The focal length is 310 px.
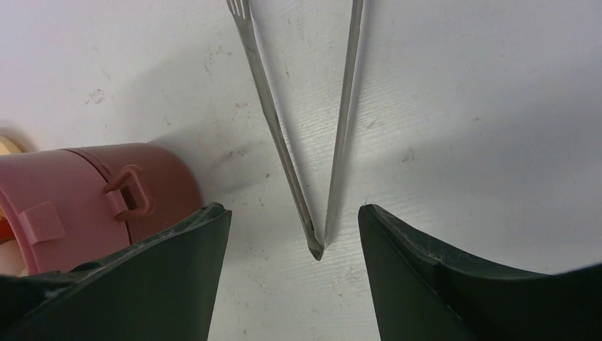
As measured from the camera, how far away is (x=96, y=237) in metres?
0.216

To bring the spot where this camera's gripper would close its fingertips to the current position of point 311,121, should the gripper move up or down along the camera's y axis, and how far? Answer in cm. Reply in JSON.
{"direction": "up", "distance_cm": 6.2}

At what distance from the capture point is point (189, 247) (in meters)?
0.097

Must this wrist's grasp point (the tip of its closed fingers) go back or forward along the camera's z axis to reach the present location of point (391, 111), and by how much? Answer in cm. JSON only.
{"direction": "forward", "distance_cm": 9.6}

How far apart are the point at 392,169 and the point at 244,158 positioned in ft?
0.466

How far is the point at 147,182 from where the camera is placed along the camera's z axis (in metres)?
0.270

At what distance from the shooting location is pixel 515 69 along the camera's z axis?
209 mm

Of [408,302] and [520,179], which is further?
[520,179]

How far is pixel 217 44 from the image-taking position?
29.8 centimetres

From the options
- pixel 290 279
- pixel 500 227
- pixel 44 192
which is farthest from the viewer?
pixel 290 279

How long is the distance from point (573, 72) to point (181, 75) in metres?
0.327

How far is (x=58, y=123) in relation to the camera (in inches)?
16.32

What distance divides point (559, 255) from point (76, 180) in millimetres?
351

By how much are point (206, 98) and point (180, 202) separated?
107 millimetres

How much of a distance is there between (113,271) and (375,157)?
0.218 meters

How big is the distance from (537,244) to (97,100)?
47.1 cm

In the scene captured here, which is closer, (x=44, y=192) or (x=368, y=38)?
(x=44, y=192)

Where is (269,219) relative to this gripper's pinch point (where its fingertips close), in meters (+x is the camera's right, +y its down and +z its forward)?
(-0.026, 0.031, 0.158)

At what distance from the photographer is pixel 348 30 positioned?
24.7 cm

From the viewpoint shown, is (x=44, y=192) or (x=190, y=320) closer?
(x=190, y=320)

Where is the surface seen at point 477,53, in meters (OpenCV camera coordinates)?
(0.127, -0.082, 0.216)

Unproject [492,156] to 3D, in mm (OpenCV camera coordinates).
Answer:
(141, -10, 223)

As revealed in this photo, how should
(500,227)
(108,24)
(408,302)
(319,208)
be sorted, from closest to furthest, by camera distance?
(408,302) → (500,227) → (319,208) → (108,24)

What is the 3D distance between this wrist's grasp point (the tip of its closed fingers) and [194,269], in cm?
5.9

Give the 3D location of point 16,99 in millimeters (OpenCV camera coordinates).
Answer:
(-410, -102, 442)

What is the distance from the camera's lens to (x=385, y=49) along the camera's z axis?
23.9 centimetres

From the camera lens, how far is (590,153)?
7.88 inches
